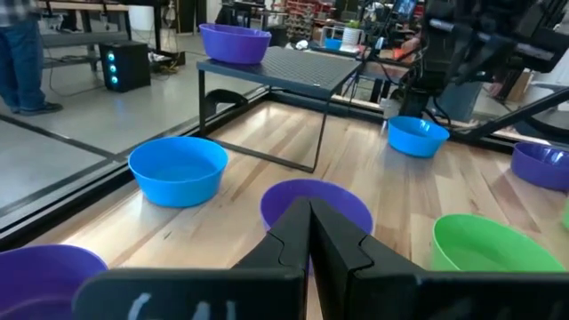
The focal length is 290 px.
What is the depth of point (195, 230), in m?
0.313
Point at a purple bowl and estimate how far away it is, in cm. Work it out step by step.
Location: (236, 44)
Opposite edges: (203, 40), (266, 48)
Size in pixels = √((266 − 203)² + (48 − 40)²) = 64 px
Actual size ≈ 9.9 cm
Distance = focal length × actual size / size in pixels = 290 × 9.9 / 64 = 44.9 cm
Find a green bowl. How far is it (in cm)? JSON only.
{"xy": [476, 244], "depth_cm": 32.1}
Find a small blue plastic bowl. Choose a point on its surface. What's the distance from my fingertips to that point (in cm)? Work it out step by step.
Where the fingertips would meet: pixel (313, 214), depth ≈ 11.0 cm
Small blue plastic bowl: pixel (412, 141), depth ≈ 53.1 cm
Forward = object depth − fingertip depth = 53.1 − 11.0 = 42.1 cm
Right of the fingertips ≈ 22.2 cm
Down from the fingertips ≈ -6.0 cm
Straight-line distance = √(forward² + right² + down²) = √(42.1² + 22.2² + (-6.0)²) = 48.0 cm
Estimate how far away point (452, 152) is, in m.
0.587
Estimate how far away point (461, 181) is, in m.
0.481
